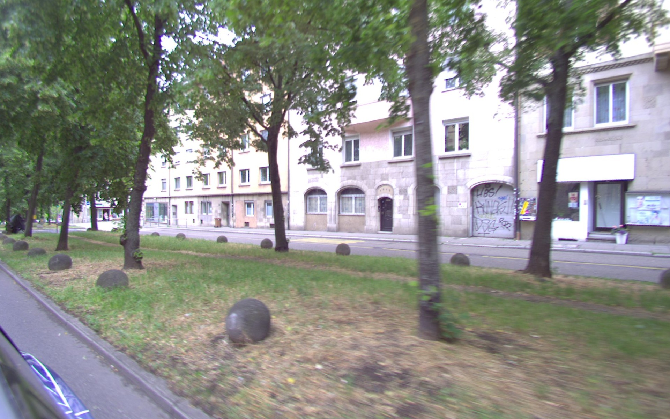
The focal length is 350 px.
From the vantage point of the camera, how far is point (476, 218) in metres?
17.7

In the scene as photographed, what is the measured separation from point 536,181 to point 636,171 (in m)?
3.38

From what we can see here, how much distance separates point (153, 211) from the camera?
50.5 metres

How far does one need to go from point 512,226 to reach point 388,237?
6028mm

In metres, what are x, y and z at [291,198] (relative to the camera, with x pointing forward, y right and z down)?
(26.62, -2.94, -0.71)

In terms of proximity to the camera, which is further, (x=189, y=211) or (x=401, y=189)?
(x=189, y=211)

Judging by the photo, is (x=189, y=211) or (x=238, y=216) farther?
(x=189, y=211)

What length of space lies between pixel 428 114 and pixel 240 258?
900 cm

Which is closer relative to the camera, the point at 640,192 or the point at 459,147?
the point at 640,192

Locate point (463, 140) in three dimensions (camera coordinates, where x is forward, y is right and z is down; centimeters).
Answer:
(1817, 697, -344)

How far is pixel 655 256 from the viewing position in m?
11.2

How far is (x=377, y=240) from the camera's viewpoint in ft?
60.2

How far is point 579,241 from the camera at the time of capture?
48.2 ft

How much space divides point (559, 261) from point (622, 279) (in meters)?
3.49

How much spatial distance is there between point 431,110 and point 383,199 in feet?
61.1

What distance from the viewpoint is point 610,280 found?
7.00 m

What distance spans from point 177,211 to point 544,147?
37.0 meters

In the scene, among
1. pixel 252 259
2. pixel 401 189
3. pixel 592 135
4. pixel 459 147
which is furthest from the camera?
pixel 459 147

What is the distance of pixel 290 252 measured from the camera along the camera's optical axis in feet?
40.0

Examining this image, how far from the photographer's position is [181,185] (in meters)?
39.6

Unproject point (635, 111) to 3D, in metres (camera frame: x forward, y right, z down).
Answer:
(13.44, 11.79, -3.63)

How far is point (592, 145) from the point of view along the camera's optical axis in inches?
564

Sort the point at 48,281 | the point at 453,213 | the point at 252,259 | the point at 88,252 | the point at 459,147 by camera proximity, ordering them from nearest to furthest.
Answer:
the point at 48,281, the point at 252,259, the point at 88,252, the point at 453,213, the point at 459,147
